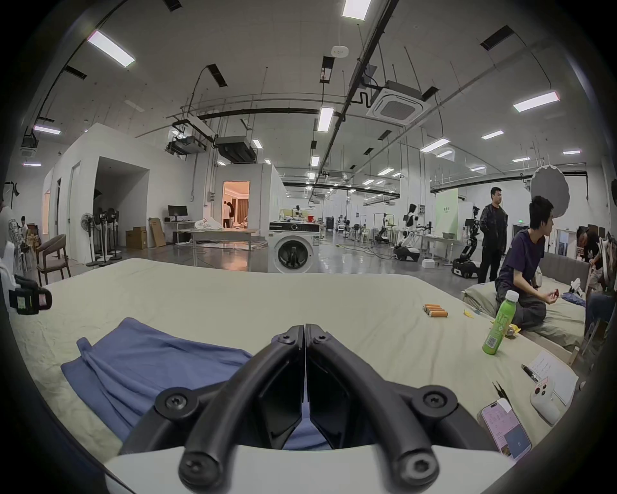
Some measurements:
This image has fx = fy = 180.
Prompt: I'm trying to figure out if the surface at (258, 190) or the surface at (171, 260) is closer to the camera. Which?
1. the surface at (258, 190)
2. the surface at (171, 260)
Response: 2

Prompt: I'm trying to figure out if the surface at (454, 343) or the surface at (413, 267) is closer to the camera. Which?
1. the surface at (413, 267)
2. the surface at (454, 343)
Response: 2

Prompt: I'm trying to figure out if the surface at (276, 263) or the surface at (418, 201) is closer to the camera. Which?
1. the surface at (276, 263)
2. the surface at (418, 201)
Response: 1

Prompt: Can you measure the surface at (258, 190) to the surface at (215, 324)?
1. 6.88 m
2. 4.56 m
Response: 1

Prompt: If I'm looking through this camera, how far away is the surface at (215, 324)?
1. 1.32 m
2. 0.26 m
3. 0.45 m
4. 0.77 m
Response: 3

